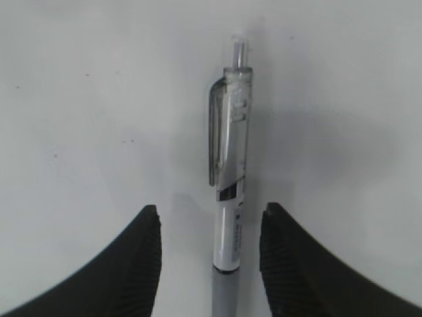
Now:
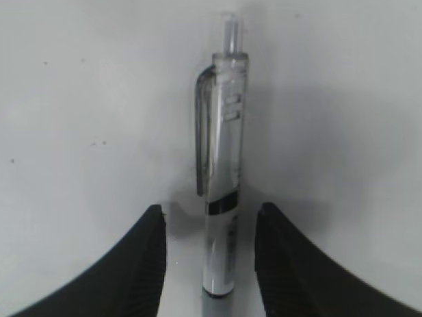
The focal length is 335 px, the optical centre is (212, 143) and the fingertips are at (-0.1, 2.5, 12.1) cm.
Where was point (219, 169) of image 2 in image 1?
[228, 162]
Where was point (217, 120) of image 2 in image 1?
[226, 121]
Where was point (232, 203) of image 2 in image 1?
[239, 191]
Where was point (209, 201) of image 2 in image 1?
[220, 189]
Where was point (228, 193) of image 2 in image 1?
[235, 182]
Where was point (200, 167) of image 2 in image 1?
[212, 161]
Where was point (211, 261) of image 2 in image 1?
[220, 241]
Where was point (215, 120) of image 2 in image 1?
[225, 121]
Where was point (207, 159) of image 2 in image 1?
[218, 155]
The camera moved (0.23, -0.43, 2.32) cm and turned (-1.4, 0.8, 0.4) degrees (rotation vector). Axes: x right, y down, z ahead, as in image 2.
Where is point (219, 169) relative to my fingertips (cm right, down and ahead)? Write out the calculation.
In image 1: (228, 162)
Lens distortion: small
Without the rotation = (228, 162) rotated by (1.4, -0.8, -0.4) degrees = (223, 154)
Parallax in y = 154 - 169 = -15 px
Pixels from centre = 154 - 143 = 11 px
Depth = (focal length · move down - pixels from centre · move ahead) / parallax = (335 · (-0.43) - 11 · 2.32) / (-15) = (-144.05 - 25.52) / (-15) = -169.57 / (-15) = 11.3 cm
Right of the camera = (x - centre x) · depth / focal length = (219 - 212) · 11.3 / 335 = 0.2 cm
Down from the camera = (y - centre y) · depth / focal length = (169 - 143) · 11.3 / 335 = 0.9 cm
From the fingertips = (right, down, depth) - fingertips = (0.2, 0.9, 11.3) - (-0.1, 2.5, 12.1) = (0.3, -1.6, -0.8) cm
If I closed now, would that point be between the fingertips? no
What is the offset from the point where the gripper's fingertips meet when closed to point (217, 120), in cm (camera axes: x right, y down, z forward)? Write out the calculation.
In image 1: (226, 121)
Lens distortion: small
Without the rotation = (226, 121) rotated by (1.4, -0.8, -0.4) degrees = (221, 113)
Parallax in y = 113 - 120 = -7 px, too small to triangulate
Estimated depth ≈ 10.2 cm
Right of the camera = (x - centre x) · depth / focal length = (217 - 212) · 10.2 / 335 = 0.2 cm
Down from the camera = (y - centre y) · depth / focal length = (120 - 143) · 10.2 / 335 = -0.7 cm
From the fingertips = (right, down, depth) - fingertips = (0.2, -0.7, 10.2) - (-0.1, 2.5, 12.1) = (0.3, -3.2, -1.9) cm
If I closed now, would that point be between the fingertips? no
